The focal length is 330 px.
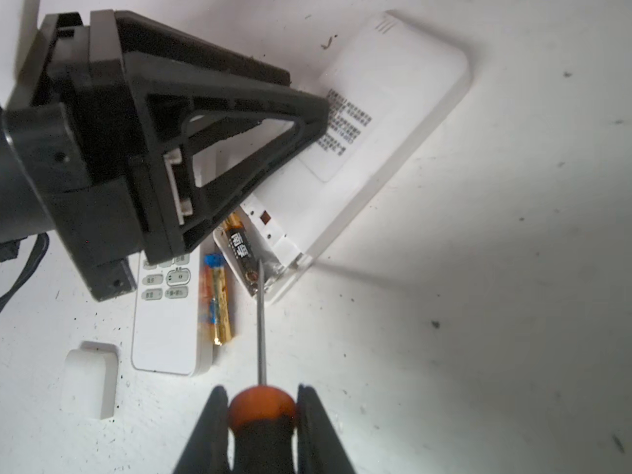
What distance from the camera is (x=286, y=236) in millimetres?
144

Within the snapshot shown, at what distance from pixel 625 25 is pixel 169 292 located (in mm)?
207

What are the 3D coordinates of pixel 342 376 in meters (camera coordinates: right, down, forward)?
(0.009, 0.053, 0.141)

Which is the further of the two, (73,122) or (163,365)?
(163,365)

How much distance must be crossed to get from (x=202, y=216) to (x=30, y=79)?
2.50 inches

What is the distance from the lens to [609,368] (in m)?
0.11

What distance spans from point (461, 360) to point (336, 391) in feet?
0.16

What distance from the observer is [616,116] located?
0.12m

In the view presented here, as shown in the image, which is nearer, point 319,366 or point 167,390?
point 319,366

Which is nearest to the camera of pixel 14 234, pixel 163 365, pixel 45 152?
pixel 45 152

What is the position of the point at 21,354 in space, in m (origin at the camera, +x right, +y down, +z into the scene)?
(-0.270, 0.101, 0.268)

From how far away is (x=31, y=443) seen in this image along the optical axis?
0.24 m

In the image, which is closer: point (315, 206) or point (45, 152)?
point (45, 152)

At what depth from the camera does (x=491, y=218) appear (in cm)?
12.6

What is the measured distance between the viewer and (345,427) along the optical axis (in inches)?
5.43

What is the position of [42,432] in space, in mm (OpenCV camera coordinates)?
(-214, 143, 235)

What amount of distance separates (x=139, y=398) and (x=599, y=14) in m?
0.27

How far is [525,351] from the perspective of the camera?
0.385 feet

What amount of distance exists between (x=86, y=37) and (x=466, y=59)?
13.3 centimetres

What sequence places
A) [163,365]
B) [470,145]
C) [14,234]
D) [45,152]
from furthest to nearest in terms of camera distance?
[163,365]
[470,145]
[14,234]
[45,152]

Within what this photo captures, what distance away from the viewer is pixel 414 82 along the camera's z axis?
129 millimetres

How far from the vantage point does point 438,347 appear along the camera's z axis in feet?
0.42

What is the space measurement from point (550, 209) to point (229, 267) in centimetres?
13.7
